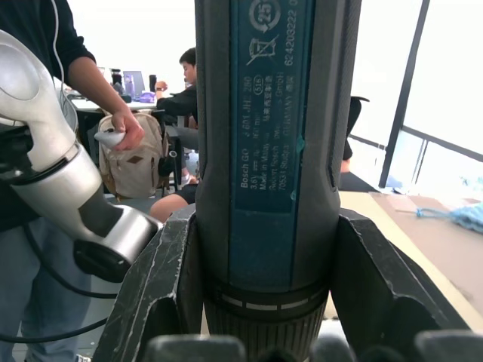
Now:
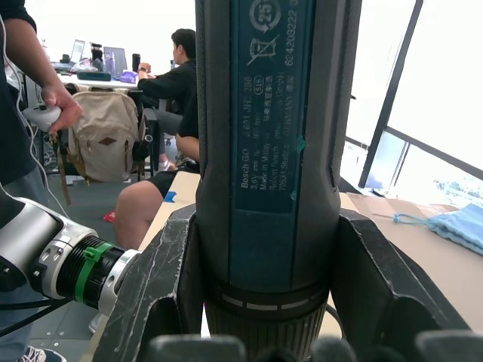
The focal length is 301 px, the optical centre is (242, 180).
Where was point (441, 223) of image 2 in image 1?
[463, 215]
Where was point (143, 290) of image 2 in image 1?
on the gripper
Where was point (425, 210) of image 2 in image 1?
[447, 204]
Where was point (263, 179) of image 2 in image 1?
moved
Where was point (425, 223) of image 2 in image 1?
[448, 216]
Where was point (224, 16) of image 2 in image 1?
on the gripper
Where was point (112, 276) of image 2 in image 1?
hidden
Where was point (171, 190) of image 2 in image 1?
hidden
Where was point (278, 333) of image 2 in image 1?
on the gripper
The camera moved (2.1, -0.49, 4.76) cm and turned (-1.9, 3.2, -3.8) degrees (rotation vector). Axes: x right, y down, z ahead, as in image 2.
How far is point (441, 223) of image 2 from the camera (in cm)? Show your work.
In image 1: (463, 215)
Lens distortion: small
Corrected for the turn = (463, 215) rotated by (1.9, -3.2, 3.8) degrees = (435, 217)
Parallax in x = 435 - 441 = -6 px, too small to triangulate
Depth ~ 57.8 cm
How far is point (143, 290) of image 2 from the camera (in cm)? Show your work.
In image 1: it moves with the camera, so can't triangulate
Depth ~ 5.8 cm
